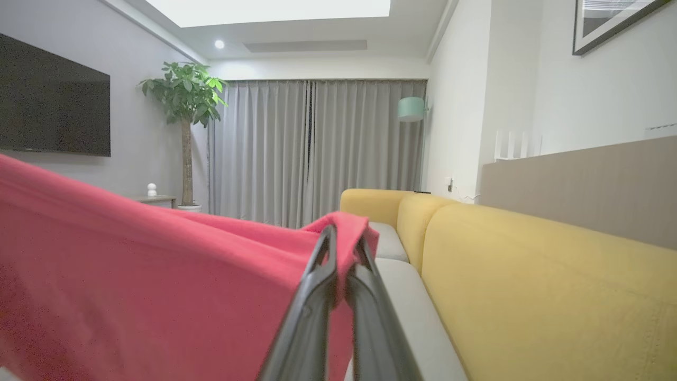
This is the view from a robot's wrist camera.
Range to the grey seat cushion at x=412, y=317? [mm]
The grey seat cushion at x=412, y=317 sits about 773 millimetres away.

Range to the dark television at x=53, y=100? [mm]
The dark television at x=53, y=100 sits about 1758 millimetres away.

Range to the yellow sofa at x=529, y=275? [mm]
The yellow sofa at x=529, y=275 sits about 465 millimetres away.

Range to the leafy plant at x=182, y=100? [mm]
The leafy plant at x=182, y=100 sits about 2747 millimetres away.

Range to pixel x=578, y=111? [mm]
Pixel x=578, y=111 sits about 1081 millimetres away.

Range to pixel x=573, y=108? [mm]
Pixel x=573, y=108 sits about 1112 millimetres away.

